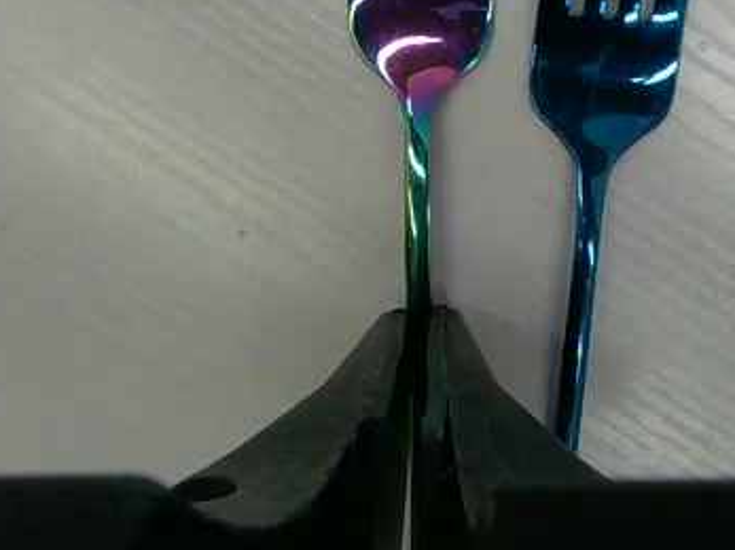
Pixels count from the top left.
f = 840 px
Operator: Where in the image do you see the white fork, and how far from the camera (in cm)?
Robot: I can't tell, because I don't see any white fork.
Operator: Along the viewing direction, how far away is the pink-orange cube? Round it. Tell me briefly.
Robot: I can't spot any pink-orange cube.
Operator: Where along the depth axis is pixel (638,352), counting from the camera? Round it. Tell me briefly.
Robot: I'd say 15 cm.
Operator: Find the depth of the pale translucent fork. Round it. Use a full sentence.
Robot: I can't find the pale translucent fork in this picture.
Operator: what depth is the blue fork at
Round it. Tell me briefly.
Robot: 13 cm.
